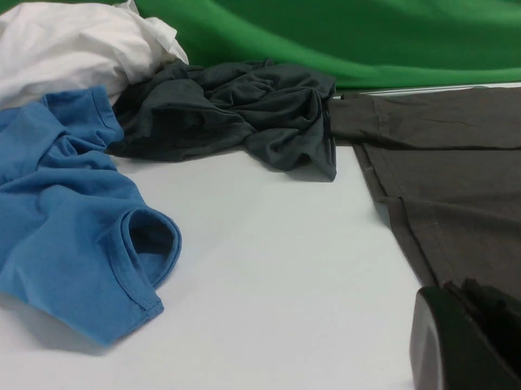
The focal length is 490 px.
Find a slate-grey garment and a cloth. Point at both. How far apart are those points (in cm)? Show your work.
Slate-grey garment: pixel (489, 160), depth ≈ 47.5 cm
Cloth: pixel (195, 112), depth ≈ 48.6 cm
Gap across the image ≈ 29.0 cm
Depth gap = 48.6 - 47.5 = 1.1 cm
Distance = √(gap across the image² + depth gap²) = √(29.0² + 1.1²) = 29.0 cm
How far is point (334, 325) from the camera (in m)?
0.311
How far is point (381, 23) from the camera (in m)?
0.599
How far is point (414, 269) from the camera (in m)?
0.350
